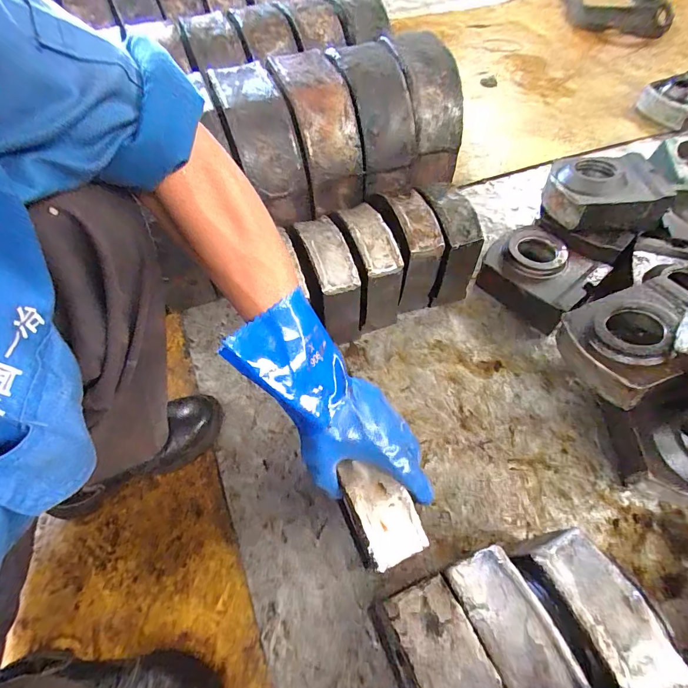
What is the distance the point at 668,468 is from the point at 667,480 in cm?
1.5

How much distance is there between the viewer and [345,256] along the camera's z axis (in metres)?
0.546

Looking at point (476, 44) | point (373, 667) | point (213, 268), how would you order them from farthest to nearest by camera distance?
point (476, 44) → point (373, 667) → point (213, 268)

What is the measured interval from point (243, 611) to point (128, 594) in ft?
0.521

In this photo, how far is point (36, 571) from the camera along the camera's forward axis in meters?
0.508

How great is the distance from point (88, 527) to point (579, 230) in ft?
3.160

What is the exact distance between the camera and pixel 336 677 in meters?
0.431

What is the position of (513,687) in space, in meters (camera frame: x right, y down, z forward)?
(0.133, 0.271, 0.291)

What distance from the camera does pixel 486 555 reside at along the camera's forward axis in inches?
14.01

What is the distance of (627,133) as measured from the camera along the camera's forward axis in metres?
1.053

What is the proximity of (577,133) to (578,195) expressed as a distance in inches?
20.72

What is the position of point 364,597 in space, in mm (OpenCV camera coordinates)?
(26, 325, 474)

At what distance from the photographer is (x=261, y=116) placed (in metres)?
0.544

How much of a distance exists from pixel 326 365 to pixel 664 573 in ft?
1.768

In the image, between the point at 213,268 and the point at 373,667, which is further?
the point at 373,667

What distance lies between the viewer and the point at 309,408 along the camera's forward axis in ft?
1.122

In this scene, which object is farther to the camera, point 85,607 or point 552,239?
point 552,239

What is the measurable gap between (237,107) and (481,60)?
44.96 inches

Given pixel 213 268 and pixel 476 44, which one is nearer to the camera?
pixel 213 268

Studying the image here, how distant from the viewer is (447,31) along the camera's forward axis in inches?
53.33

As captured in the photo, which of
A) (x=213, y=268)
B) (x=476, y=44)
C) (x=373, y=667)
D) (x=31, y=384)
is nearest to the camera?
(x=31, y=384)

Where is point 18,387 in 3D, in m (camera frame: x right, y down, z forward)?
(-0.180, 0.024, 0.205)

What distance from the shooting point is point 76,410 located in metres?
0.235
